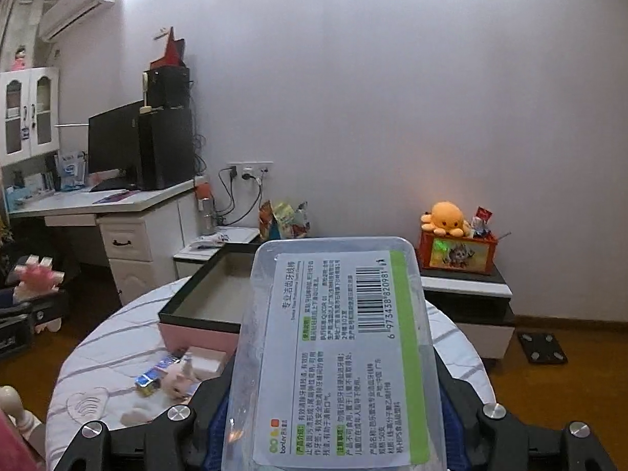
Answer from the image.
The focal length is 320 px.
(1) Pulling the doll to centre it in the picture: is the leading edge its left or right side?
Solution: Right.
(2) Swinging the camera to the left, is the doll lost from view later or earlier than the middle of the current shot?
Solution: Later.
